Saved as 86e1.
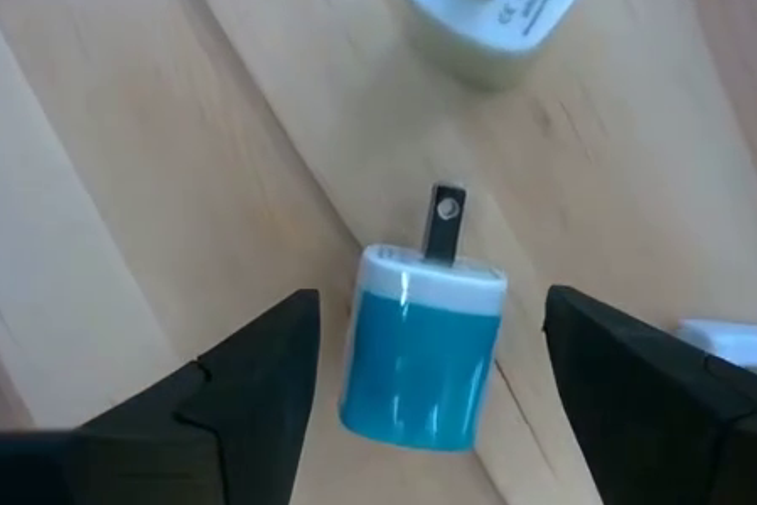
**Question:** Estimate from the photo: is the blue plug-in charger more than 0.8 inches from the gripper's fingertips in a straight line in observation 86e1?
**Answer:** nope

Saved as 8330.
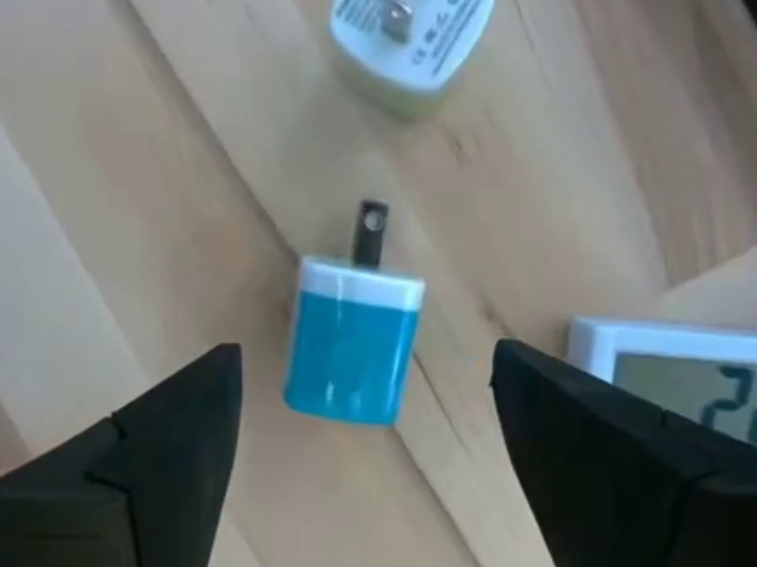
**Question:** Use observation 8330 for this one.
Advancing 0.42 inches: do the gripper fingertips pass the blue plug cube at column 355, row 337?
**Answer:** nope

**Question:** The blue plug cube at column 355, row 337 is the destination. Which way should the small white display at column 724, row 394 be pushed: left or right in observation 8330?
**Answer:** left

